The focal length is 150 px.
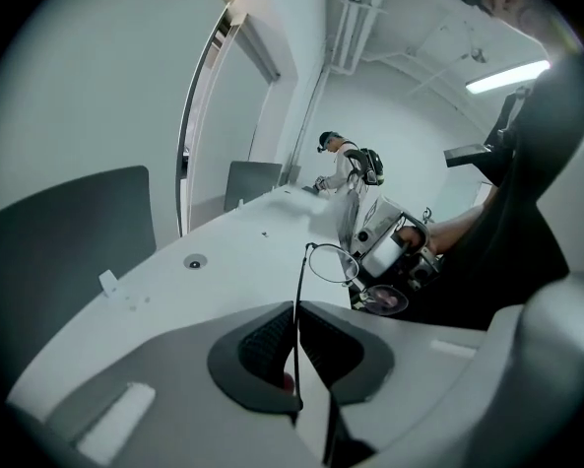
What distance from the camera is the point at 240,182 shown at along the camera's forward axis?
2.327ft

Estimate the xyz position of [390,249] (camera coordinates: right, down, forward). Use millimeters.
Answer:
(108, 18, 144)

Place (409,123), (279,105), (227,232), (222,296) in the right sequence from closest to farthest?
(222,296)
(227,232)
(279,105)
(409,123)

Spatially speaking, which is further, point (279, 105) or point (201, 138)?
point (279, 105)

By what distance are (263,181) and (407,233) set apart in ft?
3.181

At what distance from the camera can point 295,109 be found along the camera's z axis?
128.4cm

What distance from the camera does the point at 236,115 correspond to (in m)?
0.782

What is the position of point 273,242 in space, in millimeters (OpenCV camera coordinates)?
(-77, 37, 606)

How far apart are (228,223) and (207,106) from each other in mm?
584

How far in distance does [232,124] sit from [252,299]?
39.85 inches

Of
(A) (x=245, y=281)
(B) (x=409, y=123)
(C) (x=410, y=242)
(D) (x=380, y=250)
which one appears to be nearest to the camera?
(D) (x=380, y=250)

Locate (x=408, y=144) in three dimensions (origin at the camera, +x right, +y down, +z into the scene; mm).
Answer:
(1863, -1451, 1783)

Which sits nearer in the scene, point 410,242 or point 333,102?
point 410,242

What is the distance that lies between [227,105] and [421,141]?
9.309 ft

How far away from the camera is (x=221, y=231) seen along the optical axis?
56.4 centimetres

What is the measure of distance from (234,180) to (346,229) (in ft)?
2.136

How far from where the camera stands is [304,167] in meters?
2.207

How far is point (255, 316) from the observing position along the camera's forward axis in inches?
3.28

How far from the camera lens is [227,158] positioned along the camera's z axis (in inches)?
35.65

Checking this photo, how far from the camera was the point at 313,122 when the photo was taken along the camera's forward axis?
75.58 inches

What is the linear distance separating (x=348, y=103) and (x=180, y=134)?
93.75 inches

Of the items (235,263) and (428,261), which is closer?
(428,261)

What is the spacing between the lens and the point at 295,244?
0.643 m
